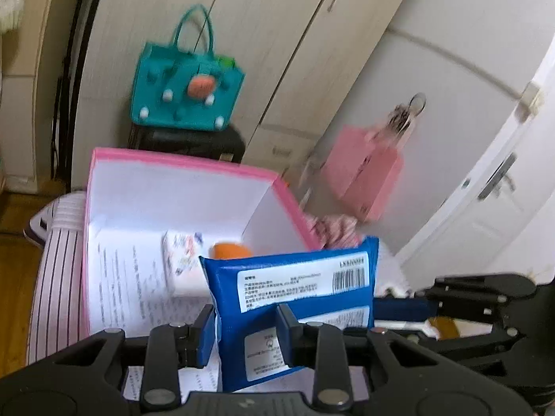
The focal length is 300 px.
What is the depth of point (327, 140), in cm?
122.6
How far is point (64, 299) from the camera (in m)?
0.23
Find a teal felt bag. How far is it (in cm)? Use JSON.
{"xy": [180, 89], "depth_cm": 68.6}
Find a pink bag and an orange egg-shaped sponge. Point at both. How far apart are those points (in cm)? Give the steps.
Pink bag: at (363, 166), depth ≈ 98.1 cm
Orange egg-shaped sponge: at (222, 250), depth ≈ 32.7 cm
Offset across the image ≈ 53.4 cm
Depth offset = 98.1 - 32.7 = 65.4 cm
Distance = √(offset across the image² + depth offset²) = √(53.4² + 65.4²) = 84.4 cm
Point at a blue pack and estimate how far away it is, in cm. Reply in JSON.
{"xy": [323, 286], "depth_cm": 16.5}
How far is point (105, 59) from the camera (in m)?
0.68
